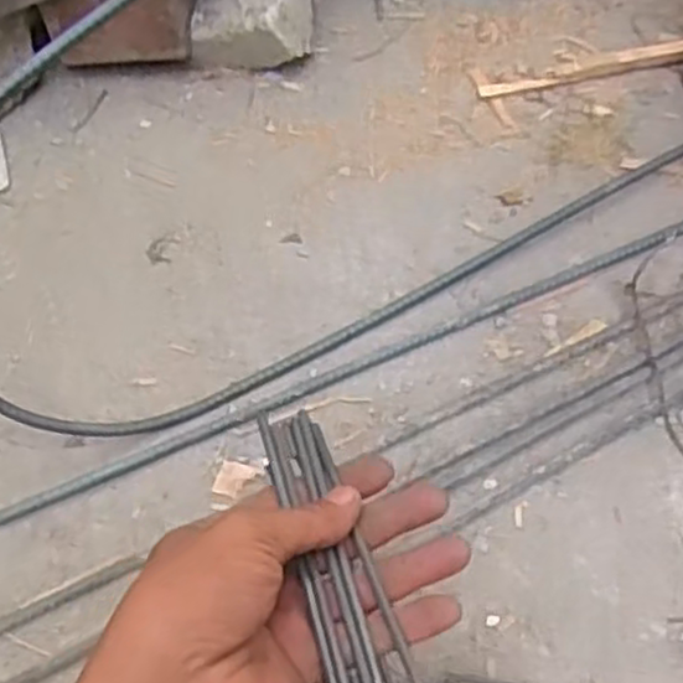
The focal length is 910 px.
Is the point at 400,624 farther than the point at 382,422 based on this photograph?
No

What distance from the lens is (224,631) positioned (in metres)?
0.30

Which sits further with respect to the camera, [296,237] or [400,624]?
[296,237]

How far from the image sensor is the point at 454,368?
0.69 m

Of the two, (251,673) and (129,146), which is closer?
(251,673)

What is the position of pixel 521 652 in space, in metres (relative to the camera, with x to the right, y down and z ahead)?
(0.112, 0.194, 0.565)

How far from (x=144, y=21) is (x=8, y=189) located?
0.19 metres

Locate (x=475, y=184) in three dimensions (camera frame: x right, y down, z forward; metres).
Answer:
(0.112, -0.132, 0.787)

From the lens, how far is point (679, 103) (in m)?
0.84

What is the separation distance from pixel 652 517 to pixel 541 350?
14.8cm

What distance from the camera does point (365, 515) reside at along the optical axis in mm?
385

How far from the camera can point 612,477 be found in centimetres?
62.9

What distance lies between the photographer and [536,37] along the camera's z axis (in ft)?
2.92

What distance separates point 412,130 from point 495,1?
200mm

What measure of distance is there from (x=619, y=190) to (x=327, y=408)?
1.029 ft

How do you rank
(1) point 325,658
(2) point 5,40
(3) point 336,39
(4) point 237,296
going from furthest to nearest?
(3) point 336,39 > (2) point 5,40 > (4) point 237,296 > (1) point 325,658

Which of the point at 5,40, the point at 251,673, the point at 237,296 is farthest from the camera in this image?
the point at 5,40

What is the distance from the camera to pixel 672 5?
0.92m

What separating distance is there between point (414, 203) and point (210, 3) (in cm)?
28.5

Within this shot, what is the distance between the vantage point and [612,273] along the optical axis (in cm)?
72.7

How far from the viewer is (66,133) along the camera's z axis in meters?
0.82

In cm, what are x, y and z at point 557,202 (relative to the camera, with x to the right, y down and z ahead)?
(17.7, -11.4, 77.1)

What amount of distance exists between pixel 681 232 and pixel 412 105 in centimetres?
25.8
